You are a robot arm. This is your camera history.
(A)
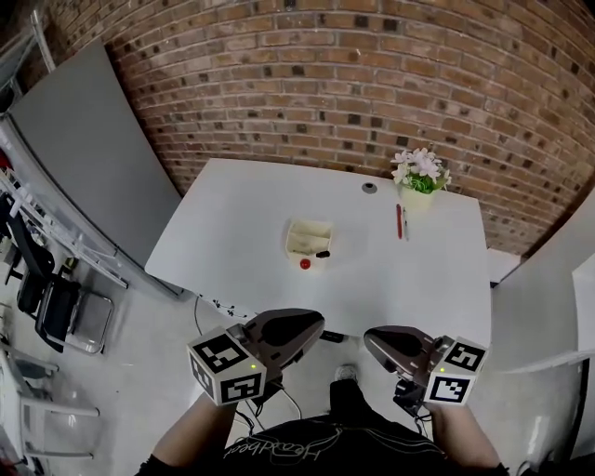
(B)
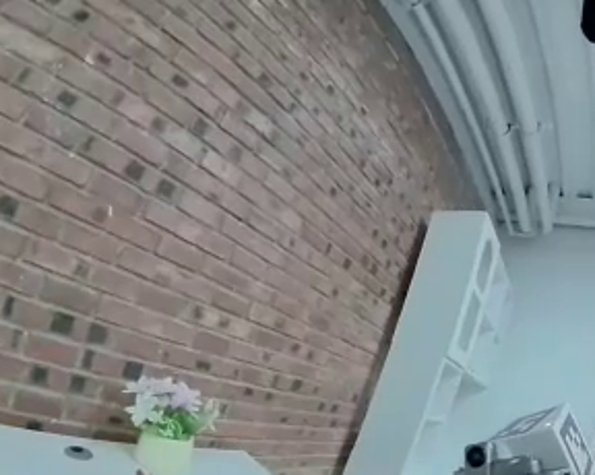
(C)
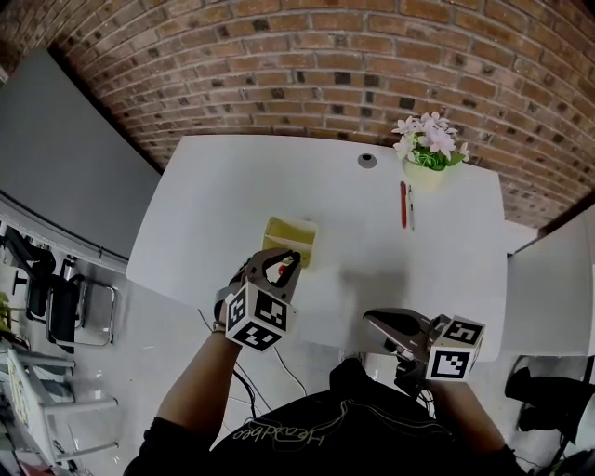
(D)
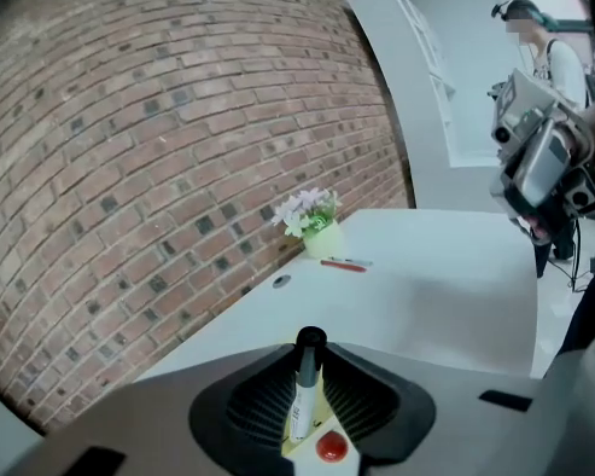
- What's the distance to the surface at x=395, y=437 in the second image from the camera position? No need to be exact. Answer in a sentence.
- I'd estimate 1001 millimetres.
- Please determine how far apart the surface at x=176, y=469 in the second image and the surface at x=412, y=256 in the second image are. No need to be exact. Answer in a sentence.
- I get 1311 millimetres.
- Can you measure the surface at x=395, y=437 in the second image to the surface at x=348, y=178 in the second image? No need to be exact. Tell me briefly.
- Around 1006 millimetres.
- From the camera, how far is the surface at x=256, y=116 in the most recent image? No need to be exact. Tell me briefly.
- Roughly 519 millimetres from the viewpoint.
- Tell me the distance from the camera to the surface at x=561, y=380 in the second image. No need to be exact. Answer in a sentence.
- Its depth is about 1532 millimetres.
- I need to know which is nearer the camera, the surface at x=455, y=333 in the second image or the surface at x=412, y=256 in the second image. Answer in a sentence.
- It looks like the surface at x=455, y=333 in the second image is nearer.
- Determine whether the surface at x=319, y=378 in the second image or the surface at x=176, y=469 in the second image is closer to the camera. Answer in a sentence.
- The surface at x=176, y=469 in the second image is nearer the lens.
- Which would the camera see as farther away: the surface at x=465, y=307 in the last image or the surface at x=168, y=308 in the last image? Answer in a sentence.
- It would be the surface at x=168, y=308 in the last image.
